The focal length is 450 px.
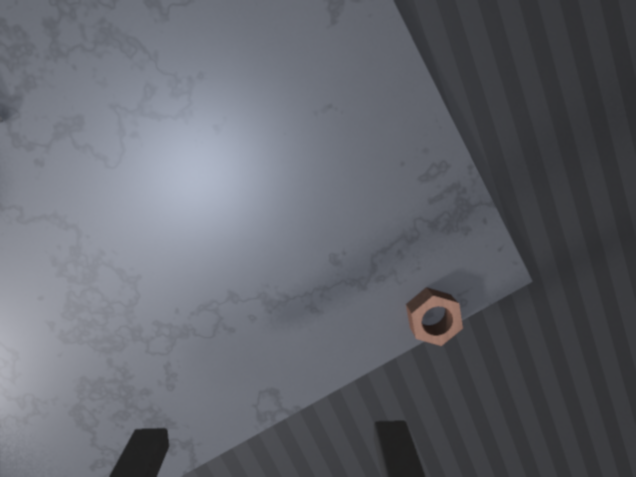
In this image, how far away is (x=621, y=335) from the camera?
0.168 meters

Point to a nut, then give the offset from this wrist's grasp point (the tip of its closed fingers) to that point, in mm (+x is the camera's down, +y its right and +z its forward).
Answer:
[441,326], offset (-26, 56, 25)

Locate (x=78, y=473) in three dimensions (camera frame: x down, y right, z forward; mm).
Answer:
(87, -89, 168)

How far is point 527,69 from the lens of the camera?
14.2cm

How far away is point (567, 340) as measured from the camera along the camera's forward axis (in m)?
0.167

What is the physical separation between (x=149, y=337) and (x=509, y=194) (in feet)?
0.433

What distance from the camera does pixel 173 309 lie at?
153mm

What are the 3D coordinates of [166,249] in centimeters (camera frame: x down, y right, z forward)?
(0.4, -5.0, 14.8)

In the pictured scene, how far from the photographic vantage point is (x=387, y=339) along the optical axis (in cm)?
16.0

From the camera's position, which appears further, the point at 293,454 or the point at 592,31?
the point at 293,454

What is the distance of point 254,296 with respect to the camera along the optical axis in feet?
0.504

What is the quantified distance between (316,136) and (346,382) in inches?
3.44

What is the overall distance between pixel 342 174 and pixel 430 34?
1.98 inches

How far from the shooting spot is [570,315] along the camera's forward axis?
0.165m

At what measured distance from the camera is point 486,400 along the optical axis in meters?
0.172

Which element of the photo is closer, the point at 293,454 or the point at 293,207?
the point at 293,207

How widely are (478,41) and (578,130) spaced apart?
1.77 inches
